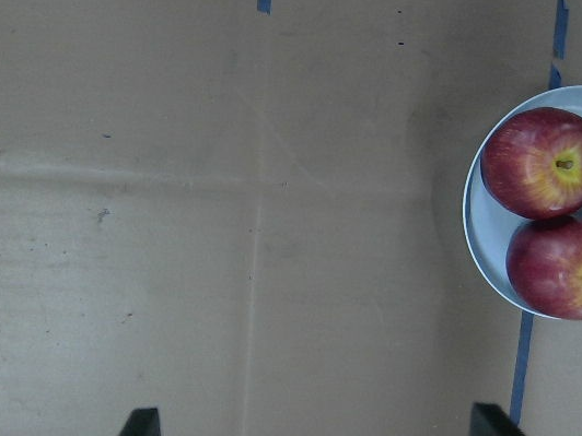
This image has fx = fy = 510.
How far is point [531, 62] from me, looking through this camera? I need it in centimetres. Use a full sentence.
Point [531, 62] lies at roughly 42 centimetres from the camera.

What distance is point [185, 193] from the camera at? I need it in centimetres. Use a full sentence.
From where the picture was taken, point [185, 193] is about 40 centimetres away.

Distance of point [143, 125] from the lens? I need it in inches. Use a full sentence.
Looking through the camera, point [143, 125] is about 15 inches away.

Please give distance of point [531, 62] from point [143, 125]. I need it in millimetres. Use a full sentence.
The straight-line distance between point [531, 62] and point [143, 125] is 310 millimetres.

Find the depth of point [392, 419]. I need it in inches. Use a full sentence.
From the lens, point [392, 419] is about 17 inches away.

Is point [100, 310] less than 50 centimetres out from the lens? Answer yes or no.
yes

